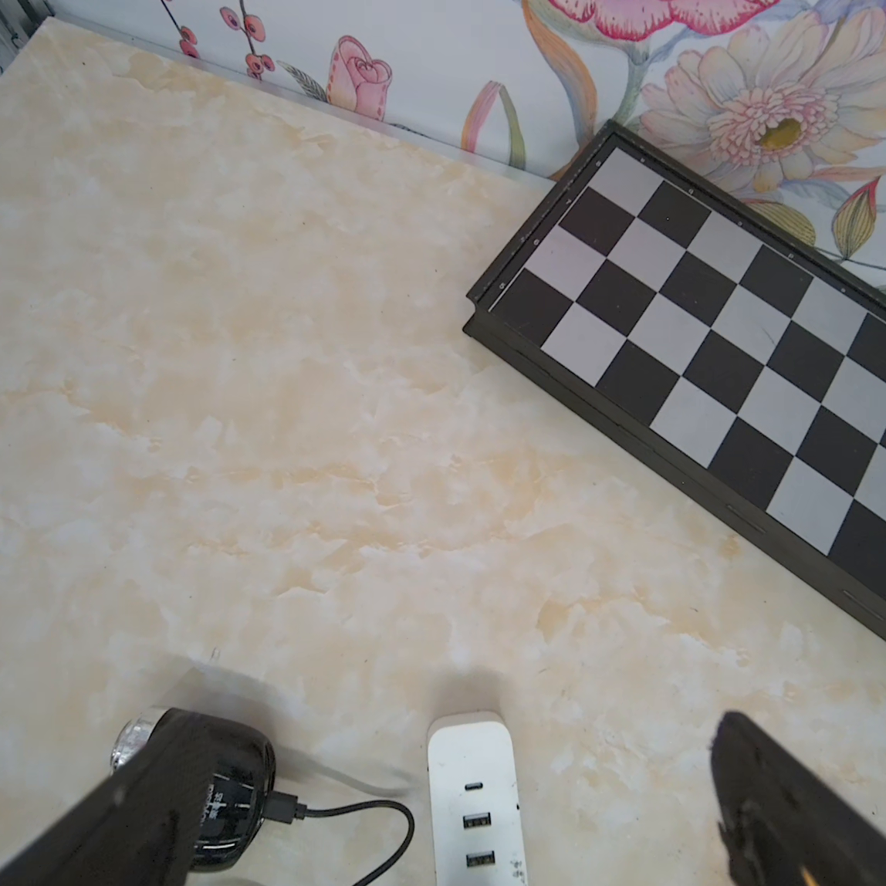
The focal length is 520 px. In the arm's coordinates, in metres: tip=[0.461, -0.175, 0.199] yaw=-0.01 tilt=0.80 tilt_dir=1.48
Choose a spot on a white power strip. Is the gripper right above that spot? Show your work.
White power strip: at (472, 802)
Spot straight below the gripper: (434, 677)
Offset right in the image ≈ 0.017 m
Offset up in the image ≈ -0.048 m
Image right, in the arm's axes = (cos(yaw), sin(yaw)) = (cos(-0.01), sin(-0.01)) = (1.000, -0.010)
Image up, in the arm's axes = (-sin(yaw), cos(yaw)) = (0.010, 1.000)
Move = offset right × image right + offset up × image up = 0.017 × (1.000, -0.010) + (-0.048) × (0.010, 1.000) = (0.017, -0.048) m
Target = tip + move = (0.461, -0.175) + (0.017, -0.048) = (0.478, -0.223) m
Length of the move = √(0.017² + (-0.048)²) = 0.051 m
Lined up (within 0.02 m)? 0.051 ≥ 0.02, so no
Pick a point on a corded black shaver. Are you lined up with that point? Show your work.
Corded black shaver: at (235, 769)
Spot straight below the gripper: (434, 677)
Offset right in the image ≈ -0.088 m
Offset up in the image ≈ -0.033 m
Image right, in the arm's axes = (cos(yaw), sin(yaw)) = (cos(-0.01), sin(-0.01)) = (1.000, -0.010)
Image up, in the arm's axes = (-sin(yaw), cos(yaw)) = (0.010, 1.000)
Move = offset right × image right + offset up × image up = -0.088 × (1.000, -0.010) + (-0.033) × (0.010, 1.000) = (-0.088, -0.032) m
Target = tip + move = (0.461, -0.175) + (-0.088, -0.032) = (0.373, -0.207) m
Length of the move = √((-0.088)² + (-0.032)²) = 0.094 m
Lined up (within 0.02 m)? 0.094 ≥ 0.02, so no
